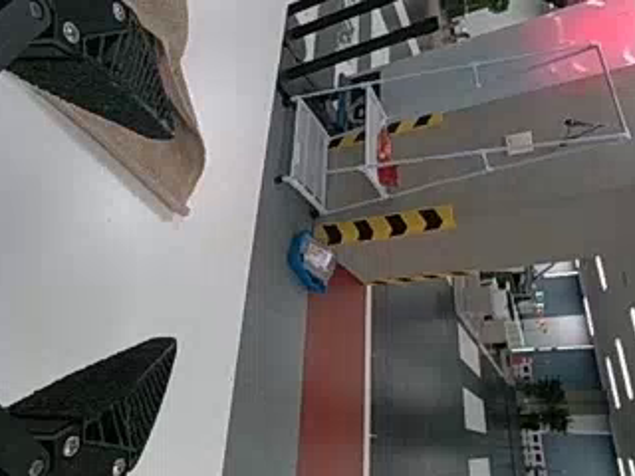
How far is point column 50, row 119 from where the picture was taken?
~338 millimetres
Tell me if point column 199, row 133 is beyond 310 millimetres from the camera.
Yes
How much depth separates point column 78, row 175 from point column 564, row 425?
~10677 millimetres
